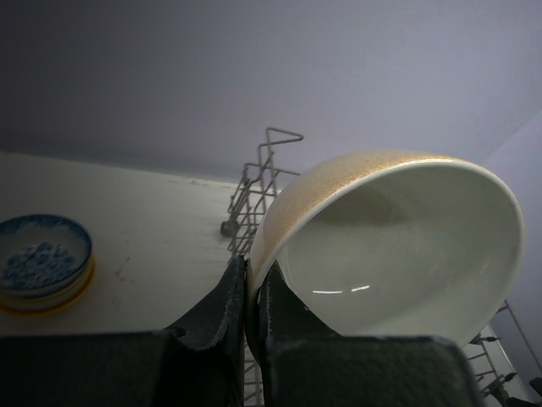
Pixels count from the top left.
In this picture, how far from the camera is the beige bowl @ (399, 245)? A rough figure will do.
18 cm
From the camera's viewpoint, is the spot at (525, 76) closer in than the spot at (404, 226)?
no
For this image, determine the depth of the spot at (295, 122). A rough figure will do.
67 cm
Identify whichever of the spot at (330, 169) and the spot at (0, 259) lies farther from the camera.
the spot at (0, 259)
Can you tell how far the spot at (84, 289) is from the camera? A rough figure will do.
44 cm
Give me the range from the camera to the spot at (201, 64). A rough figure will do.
54 cm
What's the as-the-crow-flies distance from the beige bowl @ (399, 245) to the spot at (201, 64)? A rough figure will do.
48 cm
